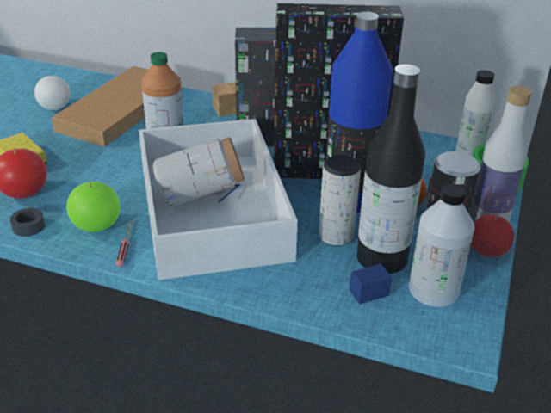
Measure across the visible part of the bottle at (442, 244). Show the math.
Physical size ≈ 6.7 cm
Endpoints: (416, 240), (468, 249)
Size in pixels = √((468 − 416)² + (249 − 240)²) = 53 px
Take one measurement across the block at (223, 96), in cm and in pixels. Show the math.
Physical size ≈ 6.3 cm
Endpoints: (223, 83), (225, 115)
Size in pixels = √((225 − 223)² + (115 − 83)²) = 32 px
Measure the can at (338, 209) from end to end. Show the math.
Physical size ≈ 13.9 cm
Endpoints: (336, 245), (342, 154)
Size in pixels = √((342 − 336)² + (245 − 154)²) = 91 px
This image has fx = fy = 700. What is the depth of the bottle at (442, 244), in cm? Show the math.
Distance = focal length × physical size / size in pixels = 700 × 6.7 / 53 = 88.5 cm
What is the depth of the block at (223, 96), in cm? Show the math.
Distance = focal length × physical size / size in pixels = 700 × 6.3 / 32 = 137.8 cm
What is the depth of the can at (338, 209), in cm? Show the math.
Distance = focal length × physical size / size in pixels = 700 × 13.9 / 91 = 106.9 cm
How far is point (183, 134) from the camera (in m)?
1.201
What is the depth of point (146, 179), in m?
1.063
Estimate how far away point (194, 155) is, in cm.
107.7
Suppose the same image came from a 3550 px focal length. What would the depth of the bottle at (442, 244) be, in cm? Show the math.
Distance = focal length × physical size / size in pixels = 3550 × 6.7 / 53 = 448.8 cm
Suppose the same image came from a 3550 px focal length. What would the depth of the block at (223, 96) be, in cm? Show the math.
Distance = focal length × physical size / size in pixels = 3550 × 6.3 / 32 = 698.9 cm
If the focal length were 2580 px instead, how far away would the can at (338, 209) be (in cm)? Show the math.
Distance = focal length × physical size / size in pixels = 2580 × 13.9 / 91 = 394.1 cm
